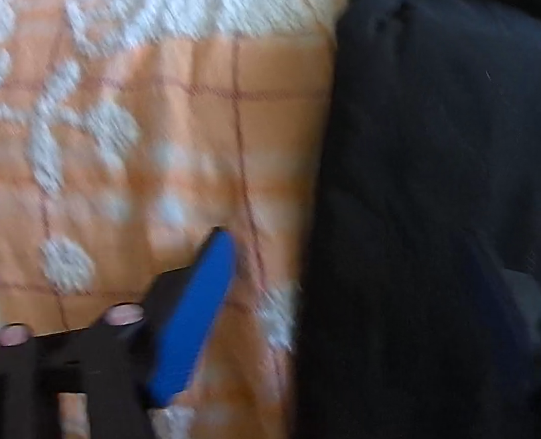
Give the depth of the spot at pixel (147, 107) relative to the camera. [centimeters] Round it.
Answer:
Estimated at 14 centimetres.
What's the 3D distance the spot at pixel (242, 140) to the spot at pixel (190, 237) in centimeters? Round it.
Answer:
Best guess: 4 centimetres.
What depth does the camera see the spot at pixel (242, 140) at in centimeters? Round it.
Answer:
That's 14 centimetres.
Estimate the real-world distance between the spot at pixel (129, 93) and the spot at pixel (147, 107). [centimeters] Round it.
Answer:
Straight line: 1 centimetre.
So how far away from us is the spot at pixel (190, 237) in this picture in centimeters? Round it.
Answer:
Estimated at 13 centimetres.
